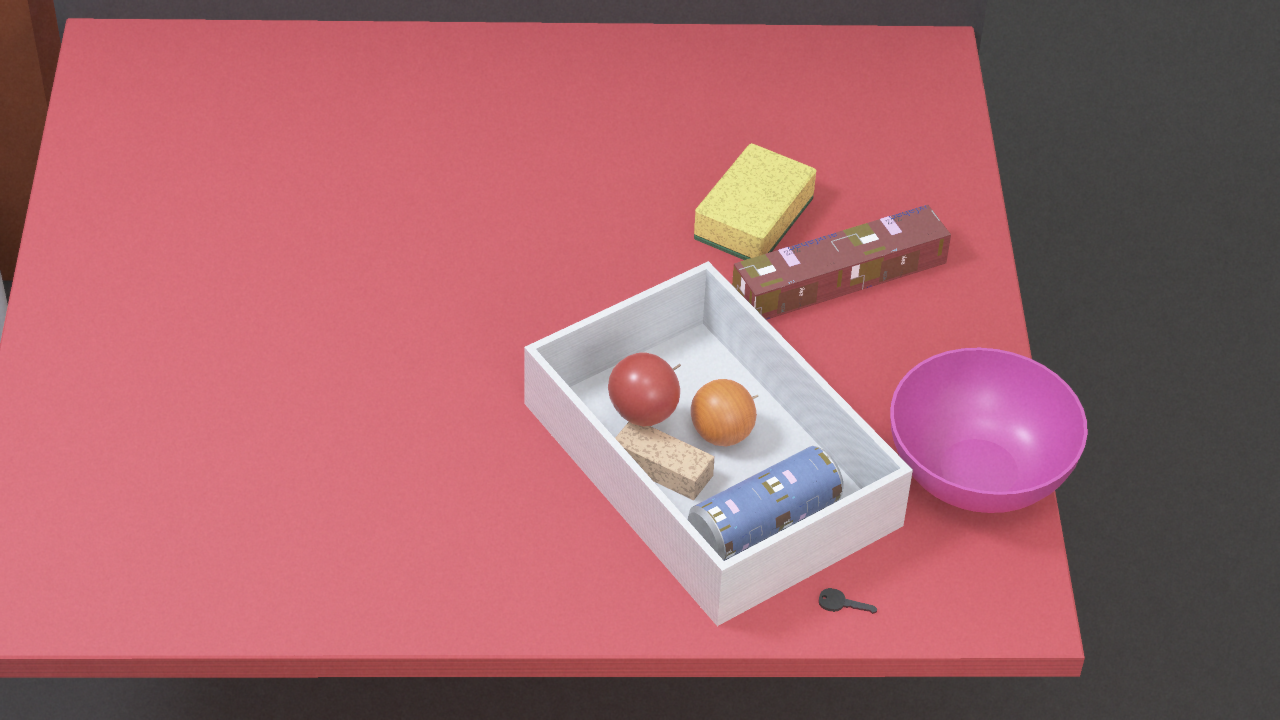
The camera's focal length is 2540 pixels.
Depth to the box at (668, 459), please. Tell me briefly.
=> Estimated at 2.22m.
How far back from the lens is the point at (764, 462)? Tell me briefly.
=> Depth: 2.26m.
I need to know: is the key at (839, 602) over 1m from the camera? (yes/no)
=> yes
